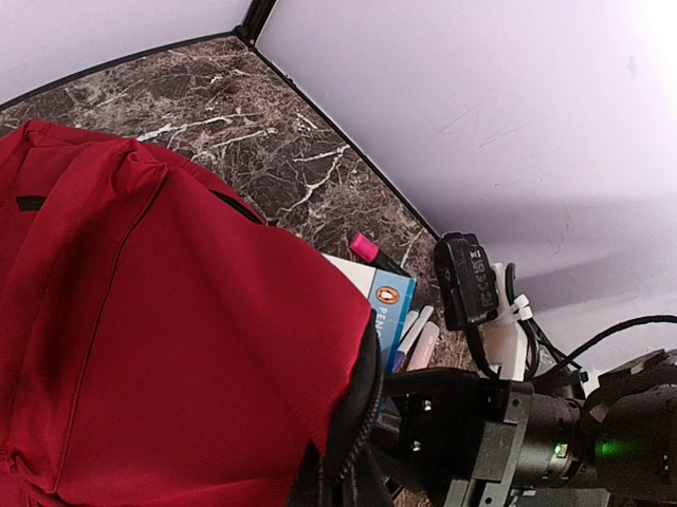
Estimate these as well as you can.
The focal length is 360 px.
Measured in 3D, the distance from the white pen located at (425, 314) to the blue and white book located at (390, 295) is 290 mm.
